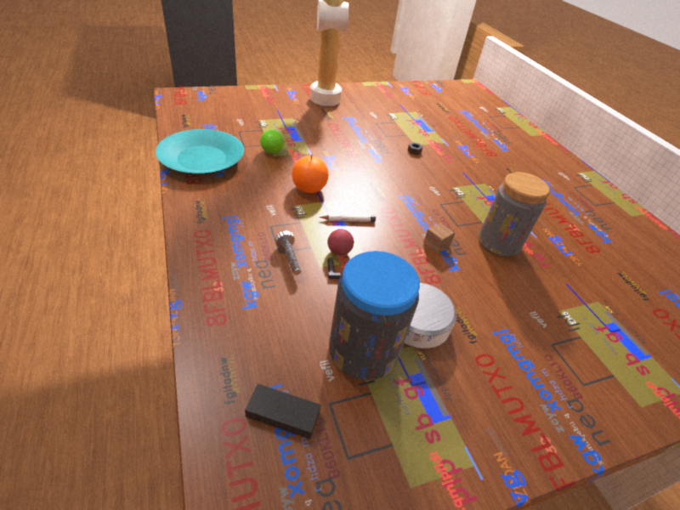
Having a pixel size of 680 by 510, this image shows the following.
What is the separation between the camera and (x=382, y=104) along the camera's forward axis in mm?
1038

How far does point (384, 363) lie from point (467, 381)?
11.2 cm

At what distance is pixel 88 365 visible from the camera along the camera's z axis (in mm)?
1117

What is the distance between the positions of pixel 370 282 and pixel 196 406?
0.22 metres

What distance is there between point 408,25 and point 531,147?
195.2 centimetres

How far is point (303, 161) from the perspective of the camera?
707 mm

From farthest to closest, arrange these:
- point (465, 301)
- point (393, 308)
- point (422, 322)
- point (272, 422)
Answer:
1. point (465, 301)
2. point (422, 322)
3. point (272, 422)
4. point (393, 308)

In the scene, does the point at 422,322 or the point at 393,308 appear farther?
the point at 422,322

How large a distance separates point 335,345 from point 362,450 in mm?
109

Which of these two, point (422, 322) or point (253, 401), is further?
point (422, 322)

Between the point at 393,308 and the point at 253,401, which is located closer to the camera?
the point at 393,308

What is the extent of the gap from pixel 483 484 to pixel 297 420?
19.4 centimetres

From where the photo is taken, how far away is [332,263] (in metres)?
0.61

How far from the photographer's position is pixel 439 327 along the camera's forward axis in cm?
51.1

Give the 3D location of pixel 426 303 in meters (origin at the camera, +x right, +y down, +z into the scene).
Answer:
(0.109, 0.060, 0.537)

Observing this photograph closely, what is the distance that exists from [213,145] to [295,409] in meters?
0.55

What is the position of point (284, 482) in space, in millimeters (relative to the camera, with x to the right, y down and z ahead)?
(-52, 214, 402)

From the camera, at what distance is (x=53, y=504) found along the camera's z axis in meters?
0.89

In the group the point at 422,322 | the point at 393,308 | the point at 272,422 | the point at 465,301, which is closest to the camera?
the point at 393,308

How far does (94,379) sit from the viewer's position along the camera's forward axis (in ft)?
3.58

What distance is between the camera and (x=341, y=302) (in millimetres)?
427

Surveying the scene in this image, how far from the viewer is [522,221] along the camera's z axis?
0.62 meters

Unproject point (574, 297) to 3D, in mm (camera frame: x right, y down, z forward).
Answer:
(342, 63, 622)
